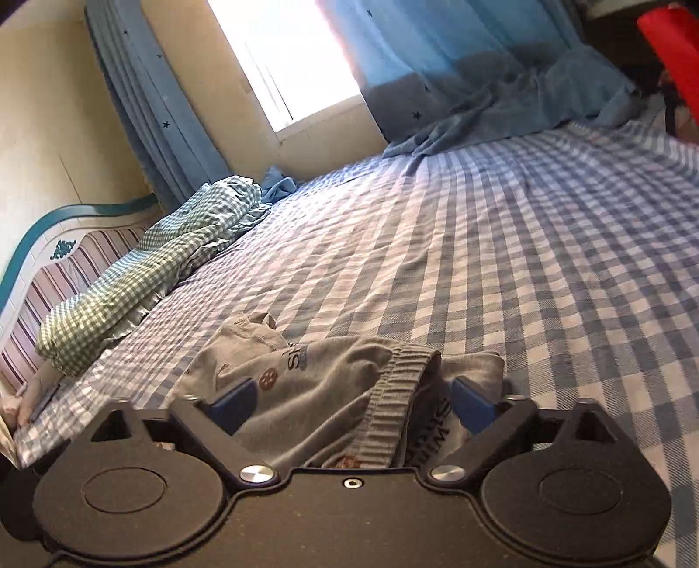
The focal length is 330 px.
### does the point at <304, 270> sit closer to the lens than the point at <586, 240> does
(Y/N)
N

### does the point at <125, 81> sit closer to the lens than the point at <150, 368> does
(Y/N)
N

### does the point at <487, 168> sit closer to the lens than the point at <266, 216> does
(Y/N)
Y

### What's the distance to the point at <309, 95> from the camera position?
Around 1241 millimetres

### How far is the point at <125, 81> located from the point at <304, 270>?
Around 1687 millimetres

